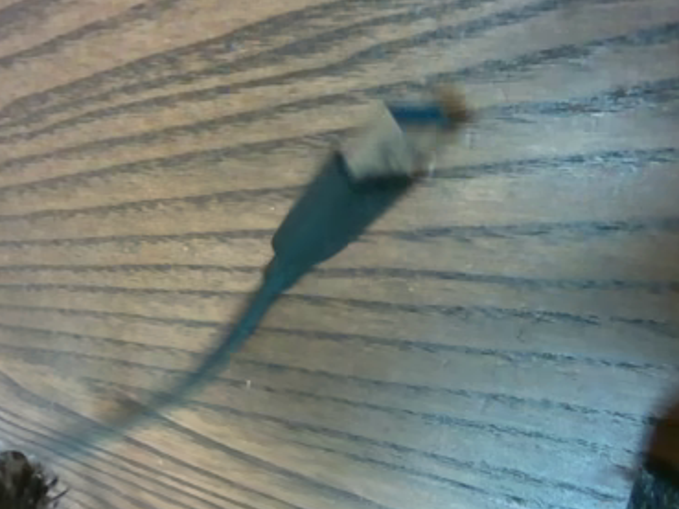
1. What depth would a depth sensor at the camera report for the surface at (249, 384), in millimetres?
Approximately 139 millimetres.
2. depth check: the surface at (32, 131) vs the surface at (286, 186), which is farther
The surface at (32, 131) is more distant.
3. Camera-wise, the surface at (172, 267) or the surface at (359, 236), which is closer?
Pretty sure it's the surface at (359, 236).
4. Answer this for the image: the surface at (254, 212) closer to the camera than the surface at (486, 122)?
No
